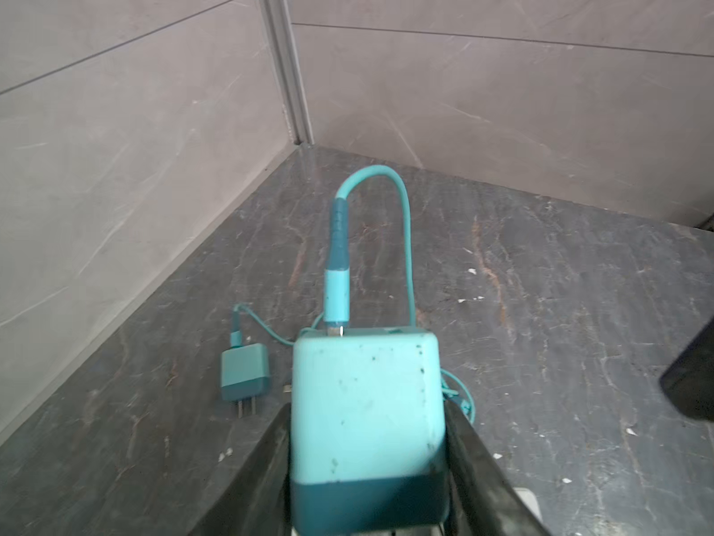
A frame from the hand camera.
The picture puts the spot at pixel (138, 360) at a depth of 35.9 centimeters.
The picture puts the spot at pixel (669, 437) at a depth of 26.4 centimeters.
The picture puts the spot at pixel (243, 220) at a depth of 48.3 centimeters.
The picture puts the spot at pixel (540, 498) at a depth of 25.1 centimeters.
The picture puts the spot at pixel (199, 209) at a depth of 48.1 centimeters.
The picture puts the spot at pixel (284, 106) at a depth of 58.7 centimeters.
